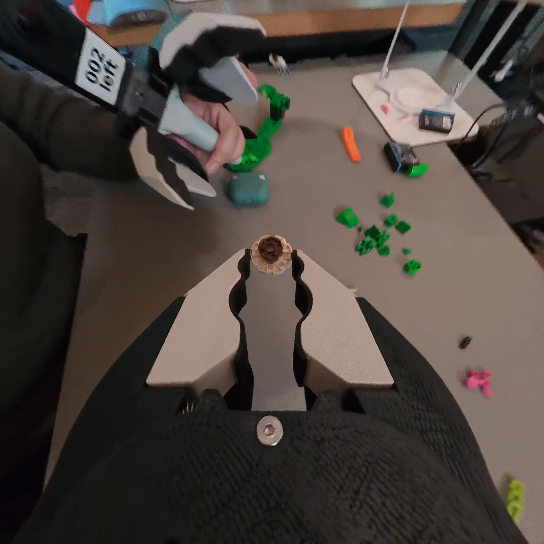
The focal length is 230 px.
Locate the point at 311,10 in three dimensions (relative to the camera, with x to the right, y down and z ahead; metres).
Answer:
(0.077, -0.507, 0.443)

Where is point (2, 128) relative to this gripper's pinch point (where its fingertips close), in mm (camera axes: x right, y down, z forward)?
(-272, -131, 77)

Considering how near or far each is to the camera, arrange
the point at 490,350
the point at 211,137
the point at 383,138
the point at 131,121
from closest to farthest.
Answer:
1. the point at 131,121
2. the point at 211,137
3. the point at 490,350
4. the point at 383,138

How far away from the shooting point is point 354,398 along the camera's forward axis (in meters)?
0.062

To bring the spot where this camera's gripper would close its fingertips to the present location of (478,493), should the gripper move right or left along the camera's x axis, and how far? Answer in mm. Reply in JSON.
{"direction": "right", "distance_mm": 40}

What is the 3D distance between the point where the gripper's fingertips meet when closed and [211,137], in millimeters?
142

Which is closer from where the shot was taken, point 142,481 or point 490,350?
point 142,481

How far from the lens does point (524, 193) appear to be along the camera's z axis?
376 millimetres

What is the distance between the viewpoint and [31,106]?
0.274 m

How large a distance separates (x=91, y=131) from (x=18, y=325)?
24.3cm

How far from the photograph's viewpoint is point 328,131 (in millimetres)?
407

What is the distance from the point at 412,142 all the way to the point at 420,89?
15.7 centimetres

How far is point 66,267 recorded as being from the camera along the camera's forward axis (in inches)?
11.36

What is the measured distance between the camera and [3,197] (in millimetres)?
215

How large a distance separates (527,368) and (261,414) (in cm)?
34.3

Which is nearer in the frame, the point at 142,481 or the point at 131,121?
the point at 142,481

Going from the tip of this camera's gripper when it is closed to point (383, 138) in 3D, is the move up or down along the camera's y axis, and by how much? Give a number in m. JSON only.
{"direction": "up", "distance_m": 0.220}

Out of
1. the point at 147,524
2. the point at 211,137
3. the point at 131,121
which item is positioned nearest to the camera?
the point at 147,524

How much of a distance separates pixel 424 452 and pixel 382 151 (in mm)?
445

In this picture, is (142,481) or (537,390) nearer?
(142,481)

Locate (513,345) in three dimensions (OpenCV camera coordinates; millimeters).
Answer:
(269, 82, 254)

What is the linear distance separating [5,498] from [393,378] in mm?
428

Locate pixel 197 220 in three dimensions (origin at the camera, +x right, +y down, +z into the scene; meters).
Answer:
(-0.105, -0.072, 0.321)

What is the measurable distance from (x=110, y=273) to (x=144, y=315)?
7.5 centimetres

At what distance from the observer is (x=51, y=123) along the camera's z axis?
0.287m

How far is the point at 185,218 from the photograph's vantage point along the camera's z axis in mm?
323

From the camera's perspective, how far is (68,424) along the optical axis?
219 mm
